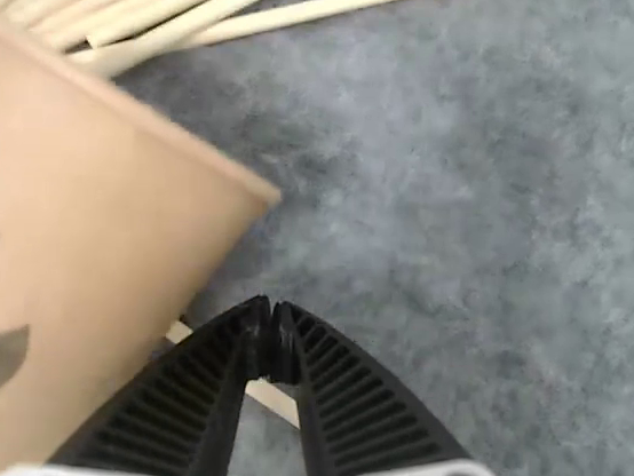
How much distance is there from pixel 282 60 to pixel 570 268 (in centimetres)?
11.2

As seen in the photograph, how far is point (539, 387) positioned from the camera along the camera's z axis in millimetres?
162

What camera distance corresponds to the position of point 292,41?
0.162m

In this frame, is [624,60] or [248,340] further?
[624,60]

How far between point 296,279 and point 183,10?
88mm

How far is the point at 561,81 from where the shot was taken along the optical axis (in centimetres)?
17.7

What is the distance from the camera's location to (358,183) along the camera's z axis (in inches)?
6.30

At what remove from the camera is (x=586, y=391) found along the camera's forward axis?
164mm

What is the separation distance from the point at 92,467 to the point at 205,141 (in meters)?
0.100

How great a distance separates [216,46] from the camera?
157 mm

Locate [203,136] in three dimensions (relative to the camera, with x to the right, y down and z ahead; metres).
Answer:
(-0.034, -0.030, 0.153)

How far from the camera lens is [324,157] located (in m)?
0.158

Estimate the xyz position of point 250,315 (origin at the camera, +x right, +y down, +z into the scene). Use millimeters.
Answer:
(-16, 18, 121)

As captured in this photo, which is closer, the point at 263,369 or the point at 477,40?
the point at 263,369

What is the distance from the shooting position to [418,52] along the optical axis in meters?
0.169

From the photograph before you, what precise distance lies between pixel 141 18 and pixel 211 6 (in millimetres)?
20

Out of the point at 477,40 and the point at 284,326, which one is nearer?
the point at 284,326

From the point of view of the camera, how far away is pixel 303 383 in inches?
3.98

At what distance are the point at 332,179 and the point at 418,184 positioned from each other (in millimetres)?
27

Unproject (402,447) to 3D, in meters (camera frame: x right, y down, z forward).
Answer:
(0.013, 0.033, 0.084)

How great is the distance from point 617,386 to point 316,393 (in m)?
0.116
